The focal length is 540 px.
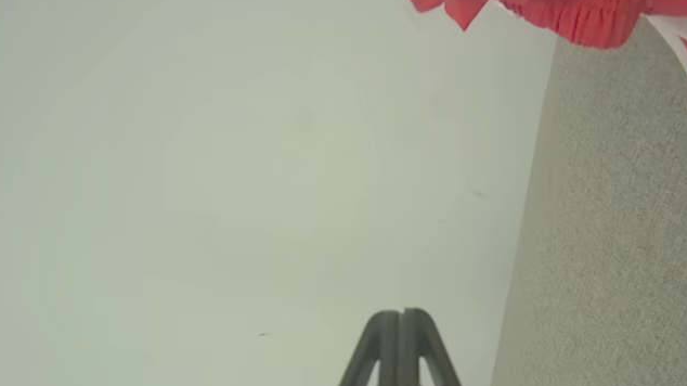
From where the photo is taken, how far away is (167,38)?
1.749 feet

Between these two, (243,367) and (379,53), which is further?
(243,367)

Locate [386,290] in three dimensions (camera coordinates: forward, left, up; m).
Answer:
(0.604, -0.048, -0.109)

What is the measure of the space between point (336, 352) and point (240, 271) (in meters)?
0.150

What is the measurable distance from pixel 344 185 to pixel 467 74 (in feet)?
0.531

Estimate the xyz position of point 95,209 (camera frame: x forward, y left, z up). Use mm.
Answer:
(589, 249, -20)

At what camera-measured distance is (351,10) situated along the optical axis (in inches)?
20.30

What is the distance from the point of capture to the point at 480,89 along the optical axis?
52.7 centimetres

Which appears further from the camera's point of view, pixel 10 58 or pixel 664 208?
pixel 10 58

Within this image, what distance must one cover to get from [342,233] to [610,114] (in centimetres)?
34.9

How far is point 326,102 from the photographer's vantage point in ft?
1.780

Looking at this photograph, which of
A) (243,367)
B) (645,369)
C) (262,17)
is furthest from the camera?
(243,367)

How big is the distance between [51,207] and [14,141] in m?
0.068

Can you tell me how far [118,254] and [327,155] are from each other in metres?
0.251

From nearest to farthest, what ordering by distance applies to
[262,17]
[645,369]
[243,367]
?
[645,369], [262,17], [243,367]

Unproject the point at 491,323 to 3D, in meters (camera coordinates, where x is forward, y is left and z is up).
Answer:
(0.607, -0.176, -0.152)

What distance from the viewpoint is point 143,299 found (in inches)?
24.58

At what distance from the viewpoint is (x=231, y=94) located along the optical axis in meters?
0.547

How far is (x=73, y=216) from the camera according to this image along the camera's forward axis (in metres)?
0.592

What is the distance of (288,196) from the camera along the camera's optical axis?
57.6cm

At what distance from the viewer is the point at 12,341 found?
25.37 inches

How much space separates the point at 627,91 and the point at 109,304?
57.0 centimetres
